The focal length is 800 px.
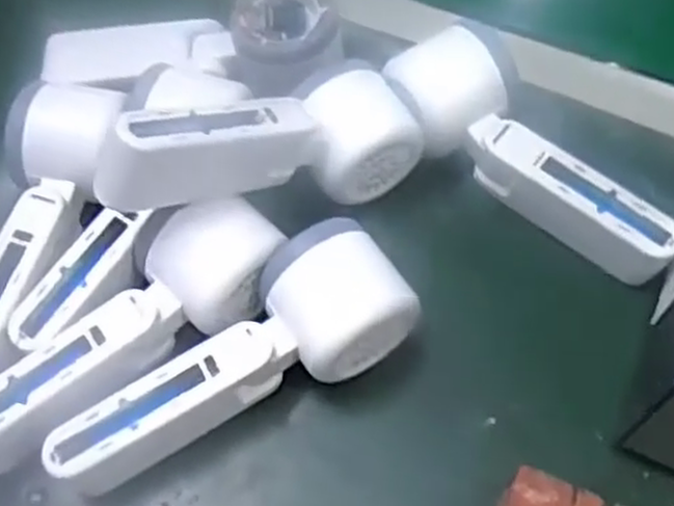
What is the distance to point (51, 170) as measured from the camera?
1.289ft

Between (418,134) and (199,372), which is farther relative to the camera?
(418,134)

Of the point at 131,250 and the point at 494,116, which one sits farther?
the point at 494,116

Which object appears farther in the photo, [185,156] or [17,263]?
[17,263]

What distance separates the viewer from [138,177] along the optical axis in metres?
0.318

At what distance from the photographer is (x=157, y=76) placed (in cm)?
39.6

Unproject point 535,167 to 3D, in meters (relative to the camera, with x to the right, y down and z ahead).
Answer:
(0.094, -0.041, 0.380)

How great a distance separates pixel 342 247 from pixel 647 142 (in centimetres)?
19.2

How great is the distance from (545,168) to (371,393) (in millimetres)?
135

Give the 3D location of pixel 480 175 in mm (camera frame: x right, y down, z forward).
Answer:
(74, -40, 413)

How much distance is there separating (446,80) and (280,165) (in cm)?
9.5

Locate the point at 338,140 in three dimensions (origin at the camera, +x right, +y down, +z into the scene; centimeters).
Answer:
(0.0, -5.3, 37.8)

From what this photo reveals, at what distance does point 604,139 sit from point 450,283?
0.398 ft

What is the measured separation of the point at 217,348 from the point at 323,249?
0.062 meters

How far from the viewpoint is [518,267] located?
406mm

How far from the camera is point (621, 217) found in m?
0.373

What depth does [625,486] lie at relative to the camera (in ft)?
1.155

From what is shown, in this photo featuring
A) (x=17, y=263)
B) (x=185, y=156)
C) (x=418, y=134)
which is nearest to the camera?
(x=185, y=156)

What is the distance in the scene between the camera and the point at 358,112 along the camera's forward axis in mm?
389

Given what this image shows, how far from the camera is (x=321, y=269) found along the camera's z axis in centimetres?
34.7

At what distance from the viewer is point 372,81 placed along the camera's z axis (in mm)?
407

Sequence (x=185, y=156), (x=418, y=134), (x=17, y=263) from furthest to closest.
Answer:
(x=418, y=134) > (x=17, y=263) > (x=185, y=156)

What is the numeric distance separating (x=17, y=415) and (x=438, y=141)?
235 millimetres
